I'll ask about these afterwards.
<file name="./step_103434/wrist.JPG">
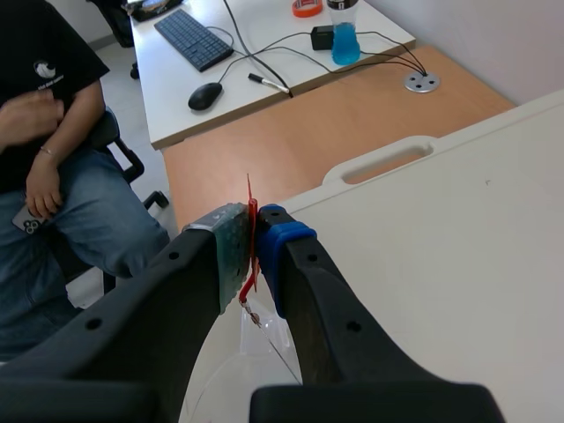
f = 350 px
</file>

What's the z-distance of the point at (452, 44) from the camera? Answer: I'd estimate 30.3 inches.
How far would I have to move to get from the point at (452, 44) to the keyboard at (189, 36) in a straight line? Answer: Close to 29.4 inches.
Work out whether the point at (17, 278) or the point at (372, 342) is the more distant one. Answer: The point at (17, 278) is further.
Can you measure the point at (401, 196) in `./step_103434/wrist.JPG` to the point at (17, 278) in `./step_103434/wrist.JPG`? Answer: Looks like 41.5 inches.
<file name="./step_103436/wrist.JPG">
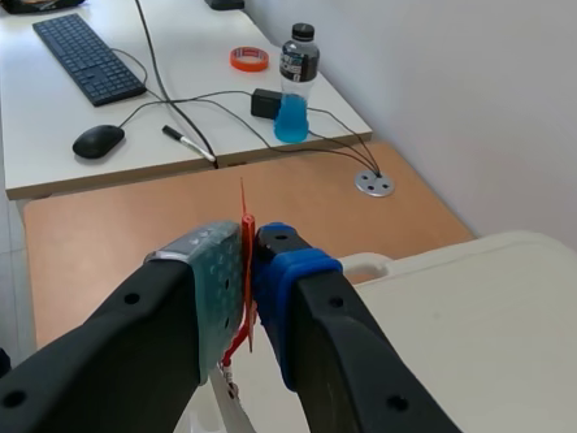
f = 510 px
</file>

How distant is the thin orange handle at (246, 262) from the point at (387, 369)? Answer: Best guess: 2.5 inches.
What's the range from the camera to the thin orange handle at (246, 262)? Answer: Maybe 5.0 inches.
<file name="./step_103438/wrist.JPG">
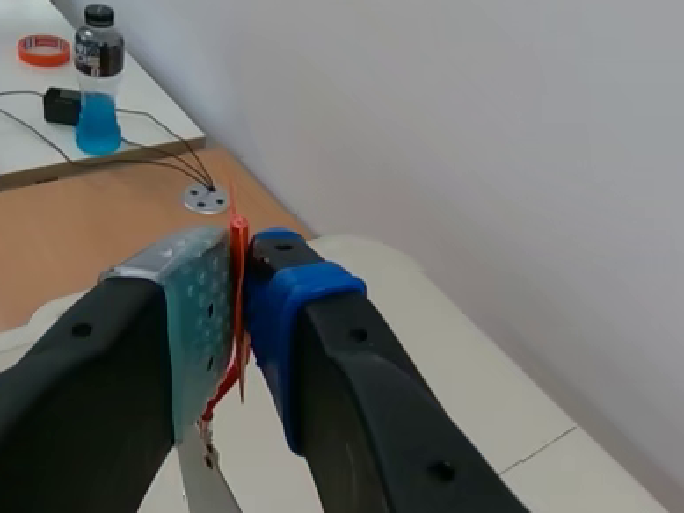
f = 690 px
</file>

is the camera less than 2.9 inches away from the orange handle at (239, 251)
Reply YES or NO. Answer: NO.
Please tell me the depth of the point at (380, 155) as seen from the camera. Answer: Looks like 34.0 inches.
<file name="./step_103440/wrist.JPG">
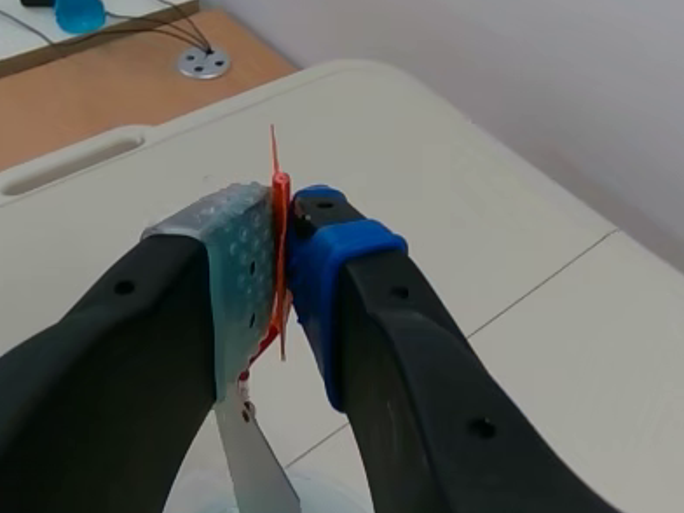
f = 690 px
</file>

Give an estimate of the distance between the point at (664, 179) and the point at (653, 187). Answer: About 0.6 inches apart.
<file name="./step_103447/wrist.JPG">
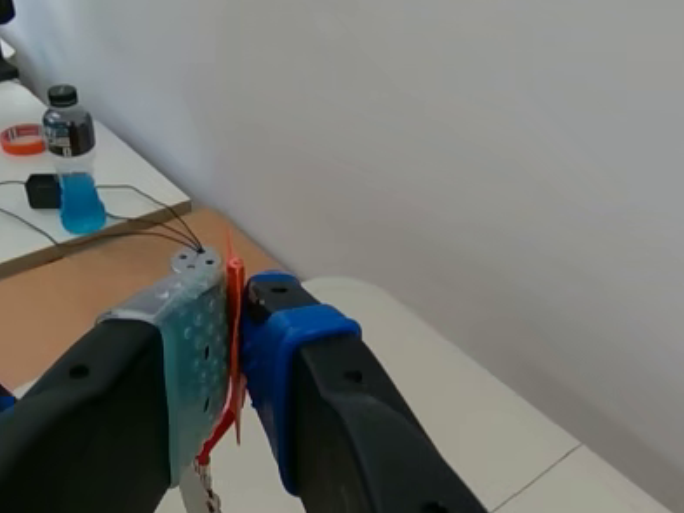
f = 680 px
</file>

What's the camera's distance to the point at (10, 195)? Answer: That's 42.9 inches.
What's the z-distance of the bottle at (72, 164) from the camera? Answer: It's roughly 38.5 inches from the lens.
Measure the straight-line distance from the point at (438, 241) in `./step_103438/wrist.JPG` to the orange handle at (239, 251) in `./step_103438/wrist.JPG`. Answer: That's roughly 28.0 inches.
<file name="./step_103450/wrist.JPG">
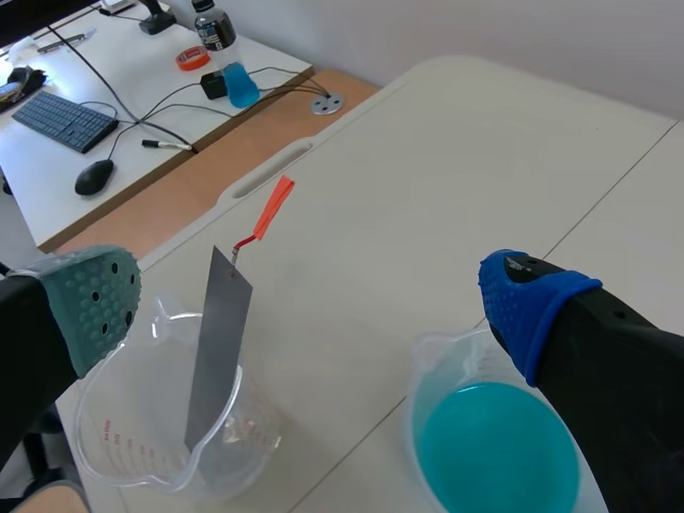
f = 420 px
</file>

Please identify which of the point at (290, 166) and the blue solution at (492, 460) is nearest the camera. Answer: Closer: the blue solution at (492, 460)
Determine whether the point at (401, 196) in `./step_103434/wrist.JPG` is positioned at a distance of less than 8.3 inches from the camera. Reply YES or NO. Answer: NO.
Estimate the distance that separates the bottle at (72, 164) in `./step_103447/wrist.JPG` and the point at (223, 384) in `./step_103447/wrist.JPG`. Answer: ~37.0 inches
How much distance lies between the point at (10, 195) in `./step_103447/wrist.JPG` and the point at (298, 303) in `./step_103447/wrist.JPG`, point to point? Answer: About 44.1 inches, straight-line.
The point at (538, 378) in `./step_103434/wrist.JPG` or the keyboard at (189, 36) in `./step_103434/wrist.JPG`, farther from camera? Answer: I think the keyboard at (189, 36) in `./step_103434/wrist.JPG`.
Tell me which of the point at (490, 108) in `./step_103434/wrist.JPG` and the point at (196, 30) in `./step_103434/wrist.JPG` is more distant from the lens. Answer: The point at (196, 30) in `./step_103434/wrist.JPG`, by depth.
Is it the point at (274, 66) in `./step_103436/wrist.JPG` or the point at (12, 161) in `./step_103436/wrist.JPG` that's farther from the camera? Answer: The point at (274, 66) in `./step_103436/wrist.JPG` is more distant.
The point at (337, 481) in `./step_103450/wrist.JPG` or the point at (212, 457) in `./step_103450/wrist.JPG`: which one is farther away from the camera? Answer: It's the point at (337, 481) in `./step_103450/wrist.JPG`.
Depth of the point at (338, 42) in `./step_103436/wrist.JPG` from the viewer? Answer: The camera is 46.0 inches from the point at (338, 42) in `./step_103436/wrist.JPG`.
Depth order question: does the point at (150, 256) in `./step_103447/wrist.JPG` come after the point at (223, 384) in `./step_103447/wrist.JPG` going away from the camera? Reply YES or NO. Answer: YES.
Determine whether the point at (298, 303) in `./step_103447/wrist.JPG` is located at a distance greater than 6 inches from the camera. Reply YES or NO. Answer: NO.
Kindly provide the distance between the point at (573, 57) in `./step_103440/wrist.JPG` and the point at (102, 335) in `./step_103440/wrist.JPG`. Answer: They're about 23.2 inches apart.
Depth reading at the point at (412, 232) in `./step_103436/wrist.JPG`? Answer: The camera is 34.0 inches from the point at (412, 232) in `./step_103436/wrist.JPG`.
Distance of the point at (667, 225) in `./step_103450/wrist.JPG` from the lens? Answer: I'd say 12.1 inches.
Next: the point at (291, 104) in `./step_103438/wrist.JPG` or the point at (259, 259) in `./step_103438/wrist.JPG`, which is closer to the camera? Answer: The point at (259, 259) in `./step_103438/wrist.JPG`, it seems.
